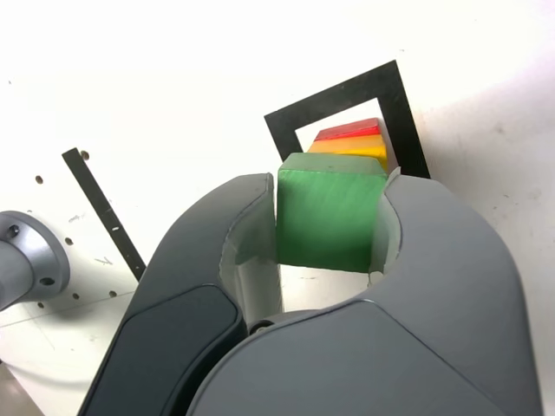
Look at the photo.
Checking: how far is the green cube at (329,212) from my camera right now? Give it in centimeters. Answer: I'd say 11.4 centimeters.
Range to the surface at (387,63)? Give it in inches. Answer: Roughly 8.7 inches.
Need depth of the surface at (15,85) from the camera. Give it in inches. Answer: Around 11.5 inches.
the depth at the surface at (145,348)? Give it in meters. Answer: 0.064 meters, roughly.
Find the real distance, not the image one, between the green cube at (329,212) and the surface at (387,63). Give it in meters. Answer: Roughly 0.155 meters in a straight line.
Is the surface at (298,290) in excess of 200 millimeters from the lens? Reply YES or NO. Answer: YES
